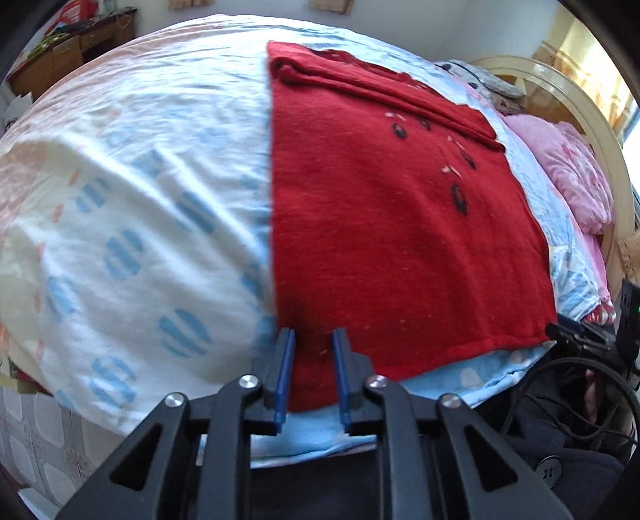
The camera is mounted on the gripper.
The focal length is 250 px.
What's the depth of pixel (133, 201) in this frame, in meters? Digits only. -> 0.111
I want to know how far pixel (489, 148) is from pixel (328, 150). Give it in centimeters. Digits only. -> 29.8
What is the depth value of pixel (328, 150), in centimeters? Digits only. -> 15.7
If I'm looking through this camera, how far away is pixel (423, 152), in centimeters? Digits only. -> 19.0
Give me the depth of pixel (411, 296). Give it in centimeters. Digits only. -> 14.1
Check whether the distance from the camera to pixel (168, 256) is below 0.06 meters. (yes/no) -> no
